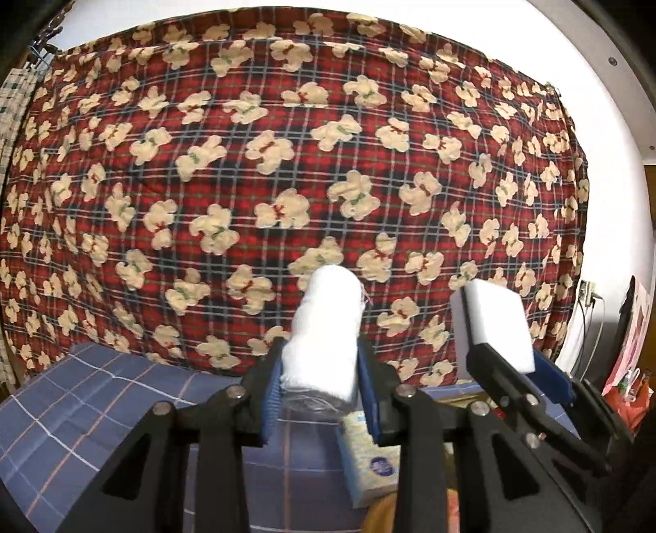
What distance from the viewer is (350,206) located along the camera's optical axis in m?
0.348

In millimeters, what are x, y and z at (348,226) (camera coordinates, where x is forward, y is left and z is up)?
(354, -39, 78)

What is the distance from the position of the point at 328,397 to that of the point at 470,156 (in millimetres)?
453

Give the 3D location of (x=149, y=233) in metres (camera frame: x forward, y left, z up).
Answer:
(0.317, 0.265, 0.072)

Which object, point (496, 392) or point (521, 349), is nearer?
point (496, 392)

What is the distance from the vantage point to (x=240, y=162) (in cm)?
31.8

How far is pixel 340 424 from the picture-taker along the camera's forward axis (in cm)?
28.4

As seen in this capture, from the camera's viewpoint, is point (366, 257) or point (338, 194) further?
point (366, 257)

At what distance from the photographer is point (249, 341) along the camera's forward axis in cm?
37.9

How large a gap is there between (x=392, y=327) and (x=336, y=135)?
1.065 ft

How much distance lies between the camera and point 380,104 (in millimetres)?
344

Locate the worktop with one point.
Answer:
(82, 406)

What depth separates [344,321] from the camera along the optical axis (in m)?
0.114

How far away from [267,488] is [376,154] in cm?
46.2

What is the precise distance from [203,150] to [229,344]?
0.307 metres

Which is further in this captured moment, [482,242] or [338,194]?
[482,242]

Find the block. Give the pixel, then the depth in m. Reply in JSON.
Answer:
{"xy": [494, 324], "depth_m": 0.114}

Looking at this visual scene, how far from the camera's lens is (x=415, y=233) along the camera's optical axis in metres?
0.376

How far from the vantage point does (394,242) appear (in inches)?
14.66
